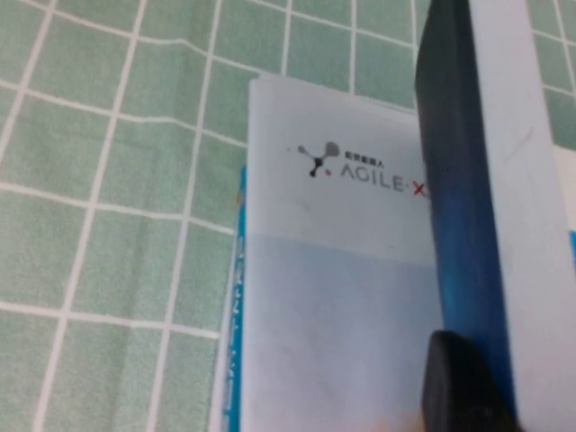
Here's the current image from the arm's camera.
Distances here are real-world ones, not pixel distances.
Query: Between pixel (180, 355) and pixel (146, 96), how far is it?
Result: About 128 millimeters, straight-line.
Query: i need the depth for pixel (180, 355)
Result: I'd say 223 millimeters.
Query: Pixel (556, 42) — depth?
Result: Roughly 380 millimeters.
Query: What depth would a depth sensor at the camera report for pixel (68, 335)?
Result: About 215 millimeters from the camera.
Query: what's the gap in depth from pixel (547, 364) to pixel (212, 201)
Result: Looks like 168 millimeters.
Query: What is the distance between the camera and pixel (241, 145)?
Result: Its depth is about 272 millimeters.
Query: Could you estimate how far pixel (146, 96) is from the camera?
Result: 269 millimeters or so.
